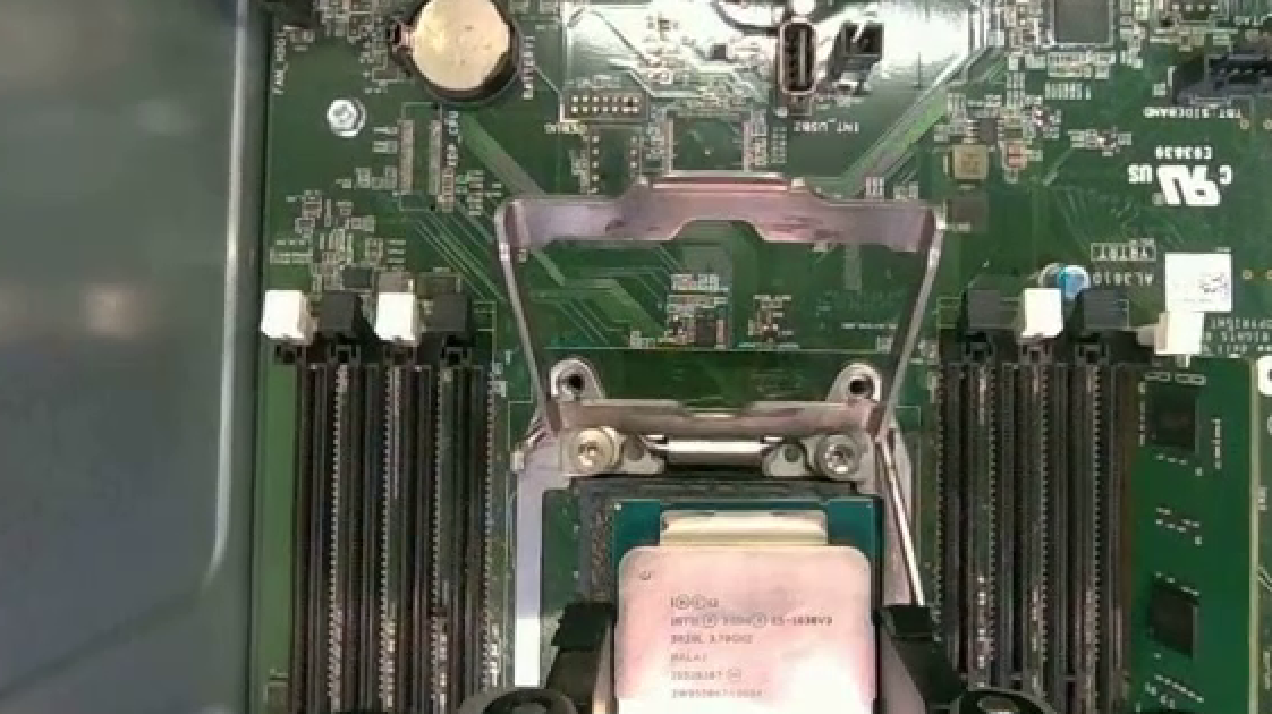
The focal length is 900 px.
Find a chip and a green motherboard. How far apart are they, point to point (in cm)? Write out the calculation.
Chip: pixel (1082, 7), depth ≈ 17.7 cm
Green motherboard: pixel (1166, 502), depth ≈ 15.6 cm
Difference across the image ≈ 9.3 cm
Depth difference = 17.7 − 15.6 = 2.1 cm
Straight-line distance = √(difference across the image² + depth difference²) = √(9.3² + 2.1²) = 9.5 cm
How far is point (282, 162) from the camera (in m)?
0.18
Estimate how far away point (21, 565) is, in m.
0.12
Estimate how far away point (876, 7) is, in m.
0.18
